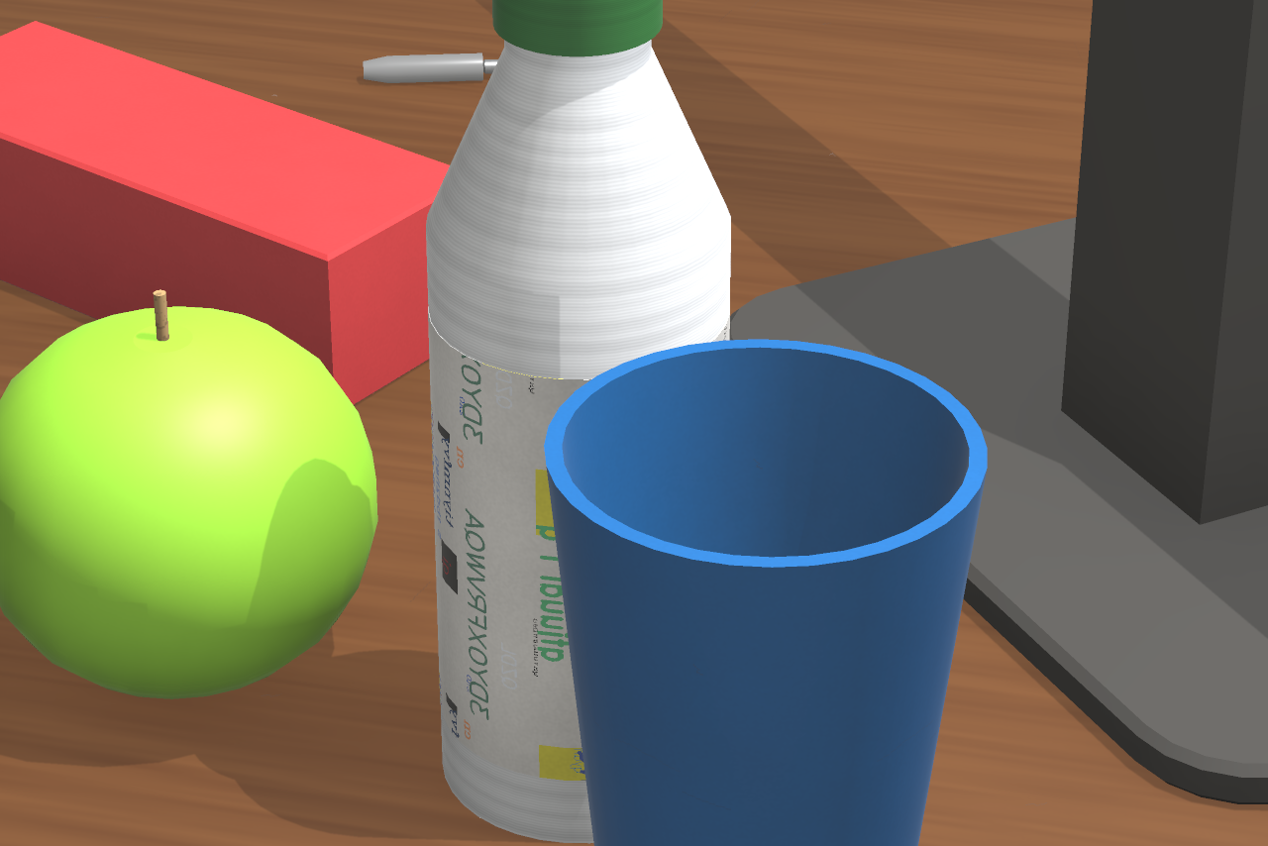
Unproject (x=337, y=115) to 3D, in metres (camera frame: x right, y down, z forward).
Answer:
(-0.082, -0.085, 0.940)

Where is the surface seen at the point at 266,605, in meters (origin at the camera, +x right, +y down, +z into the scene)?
(-0.072, 0.036, 0.666)

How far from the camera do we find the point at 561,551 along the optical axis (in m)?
0.567

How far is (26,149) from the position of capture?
32.57 inches

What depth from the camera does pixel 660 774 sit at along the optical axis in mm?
569

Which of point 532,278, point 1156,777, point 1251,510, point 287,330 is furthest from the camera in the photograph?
point 287,330

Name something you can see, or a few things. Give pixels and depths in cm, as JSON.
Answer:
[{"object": "block", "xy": [209, 205], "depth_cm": 79.9}, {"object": "bottle", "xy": [520, 321], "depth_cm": 60.3}]

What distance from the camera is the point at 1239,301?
715mm

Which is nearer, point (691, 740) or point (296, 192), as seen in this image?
point (691, 740)

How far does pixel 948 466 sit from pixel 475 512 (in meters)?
0.096

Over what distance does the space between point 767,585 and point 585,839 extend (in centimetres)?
13.5

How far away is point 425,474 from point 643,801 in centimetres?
21.4

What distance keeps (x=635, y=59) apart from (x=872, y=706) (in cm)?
12.2

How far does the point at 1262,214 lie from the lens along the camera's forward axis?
706 millimetres

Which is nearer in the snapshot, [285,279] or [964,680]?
[964,680]

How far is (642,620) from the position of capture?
1.810 ft

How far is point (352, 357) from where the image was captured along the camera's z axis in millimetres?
796

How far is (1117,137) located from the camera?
0.735m
